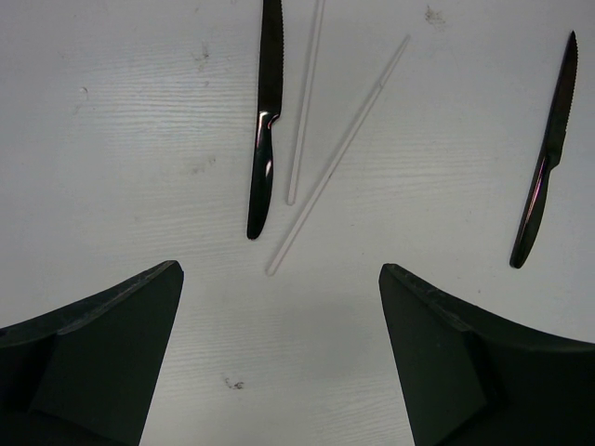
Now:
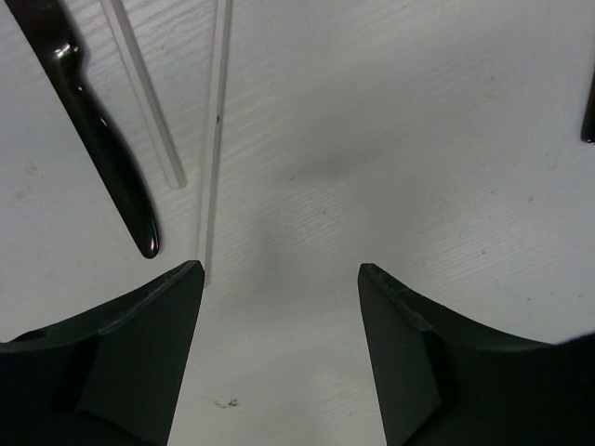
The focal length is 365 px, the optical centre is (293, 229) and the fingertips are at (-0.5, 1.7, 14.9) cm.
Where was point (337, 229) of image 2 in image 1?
[367, 269]
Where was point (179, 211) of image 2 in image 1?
[281, 218]
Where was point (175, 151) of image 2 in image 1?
[296, 184]
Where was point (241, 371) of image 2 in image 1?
[259, 356]
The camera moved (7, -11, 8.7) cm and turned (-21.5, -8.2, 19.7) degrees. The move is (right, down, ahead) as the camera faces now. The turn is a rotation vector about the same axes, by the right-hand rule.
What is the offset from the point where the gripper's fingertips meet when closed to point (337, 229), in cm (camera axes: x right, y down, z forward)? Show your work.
In image 1: (367, 269)
Lens distortion: small
With the camera's turn undone = (367, 269) rotated by (21.5, 8.2, -19.7) degrees = (413, 91)
Disparity in y = 91 - 229 = -138 px
Pixels from centre = 91 - 229 = -138 px
Depth = (focal length × move down - pixels from centre × move ahead) / disparity = (365 × (-11) - (-138) × 8.7) / (-138) = (-4015 - (-1200.6)) / (-138) = -2814.4 / (-138) = 20.4 cm
Right of the camera = (x - centre x) × depth / focal length = (337 - 293) × 20.4 / 365 = 2.5 cm
Down from the camera = (y - centre y) × depth / focal length = (229 - 229) × 20.4 / 365 = 0.0 cm
Offset = (right, down, depth) - fingertips = (2.5, 0.0, 20.4) - (-0.5, 1.7, 14.9) = (3.0, -1.7, 5.5) cm
Between the fingers? no
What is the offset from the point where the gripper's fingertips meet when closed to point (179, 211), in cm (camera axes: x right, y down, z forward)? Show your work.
In image 1: (281, 218)
Lens distortion: small
With the camera's turn undone = (281, 218) rotated by (21.5, 8.2, -19.7) degrees = (306, 71)
Disparity in y = 71 - 211 = -140 px
Pixels from centre = 71 - 229 = -158 px
Depth = (focal length × move down - pixels from centre × move ahead) / disparity = (365 × (-11) - (-158) × 8.7) / (-140) = (-4015 - (-1374.6)) / (-140) = -2640.4 / (-140) = 18.9 cm
Right of the camera = (x - centre x) × depth / focal length = (179 - 293) × 18.9 / 365 = -5.9 cm
Down from the camera = (y - centre y) × depth / focal length = (211 - 229) × 18.9 / 365 = -0.9 cm
Offset = (right, down, depth) - fingertips = (-5.9, -0.9, 18.9) - (-0.5, 1.7, 14.9) = (-5.4, -2.6, 4.0) cm
Between the fingers? no
